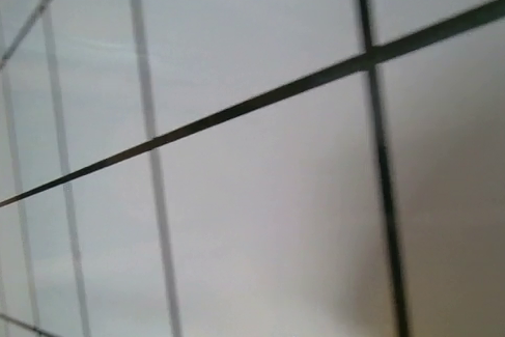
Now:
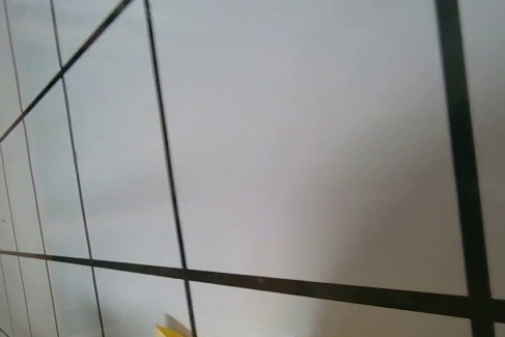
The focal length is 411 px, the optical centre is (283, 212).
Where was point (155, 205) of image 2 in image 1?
[155, 324]
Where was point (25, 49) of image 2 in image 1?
[25, 140]
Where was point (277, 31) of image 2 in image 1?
[267, 231]
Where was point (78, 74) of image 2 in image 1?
[81, 185]
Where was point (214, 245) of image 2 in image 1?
out of view
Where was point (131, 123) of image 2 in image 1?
[134, 249]
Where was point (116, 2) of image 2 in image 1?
[123, 145]
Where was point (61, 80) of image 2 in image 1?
[63, 183]
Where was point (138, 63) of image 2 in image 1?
[142, 203]
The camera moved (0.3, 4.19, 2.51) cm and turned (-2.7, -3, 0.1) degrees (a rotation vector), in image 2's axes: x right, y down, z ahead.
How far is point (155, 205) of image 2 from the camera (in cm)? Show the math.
Match in image 1: (155, 324)
Lens distortion: small
With the camera's turn undone = (155, 324) rotated by (2.7, 3, -0.1) degrees = (180, 302)
Disparity in y = 302 − 205 = 97 px
Pixels from centre = 302 − 212 = 90 px
Depth = (focal length × move down − pixels from centre × move ahead) / disparity = (411 × 4.19 − 90 × 2.51) / 97 = (1722.09 − 225.9) / 97 = 1496.19 / 97 = 15.4 cm
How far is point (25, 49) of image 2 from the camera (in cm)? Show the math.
Match in image 1: (25, 140)
Lens distortion: small
With the camera's turn undone = (25, 140) rotated by (2.7, 3, -0.1) degrees = (52, 123)
Disparity in y = 123 − 49 = 74 px
Pixels from centre = 123 − 212 = -89 px
Depth = (focal length × move down − pixels from centre × move ahead) / disparity = (411 × 4.19 − (-89) × 2.51) / 74 = (1722.09 − (-223.39)) / 74 = 1945.48 / 74 = 26.3 cm
